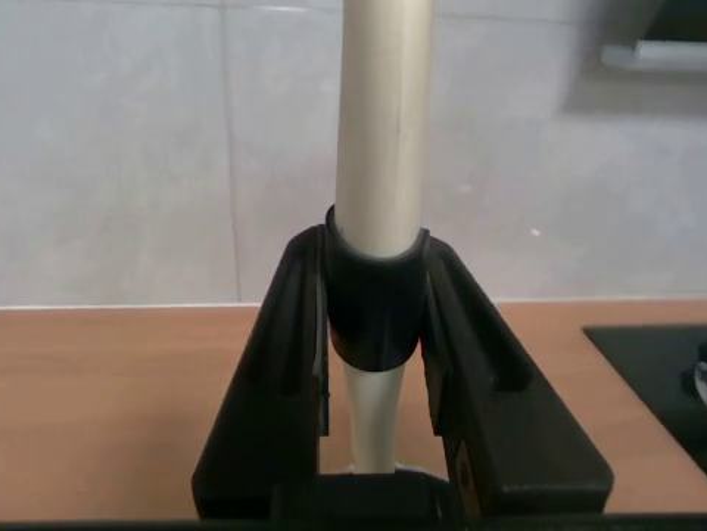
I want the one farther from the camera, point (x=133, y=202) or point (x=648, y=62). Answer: point (x=133, y=202)
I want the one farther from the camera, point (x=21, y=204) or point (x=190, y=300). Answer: point (x=190, y=300)
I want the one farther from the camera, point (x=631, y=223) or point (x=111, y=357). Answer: point (x=631, y=223)
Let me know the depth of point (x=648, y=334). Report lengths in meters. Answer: 0.671 meters
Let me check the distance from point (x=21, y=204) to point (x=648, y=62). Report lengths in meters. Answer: 0.746 meters
